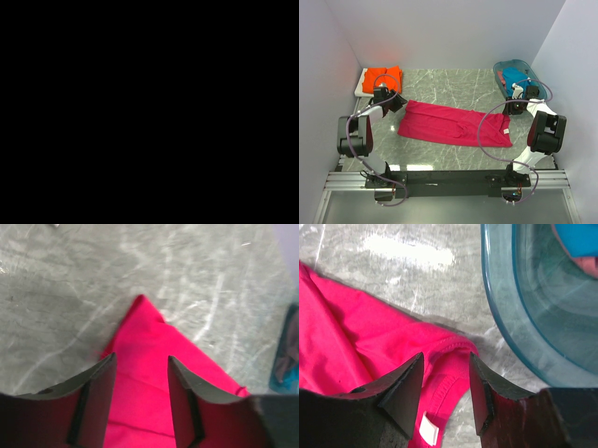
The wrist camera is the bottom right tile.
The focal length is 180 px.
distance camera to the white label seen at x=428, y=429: 0.200 m
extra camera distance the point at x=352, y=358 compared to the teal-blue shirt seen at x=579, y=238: 0.098 m
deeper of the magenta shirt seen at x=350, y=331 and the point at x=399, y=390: the magenta shirt seen at x=350, y=331
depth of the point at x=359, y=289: 0.198 m
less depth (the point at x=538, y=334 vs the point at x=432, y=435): the point at x=538, y=334
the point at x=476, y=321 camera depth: 0.175 m
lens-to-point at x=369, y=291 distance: 0.196 m
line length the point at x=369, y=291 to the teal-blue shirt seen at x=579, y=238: 0.185 m
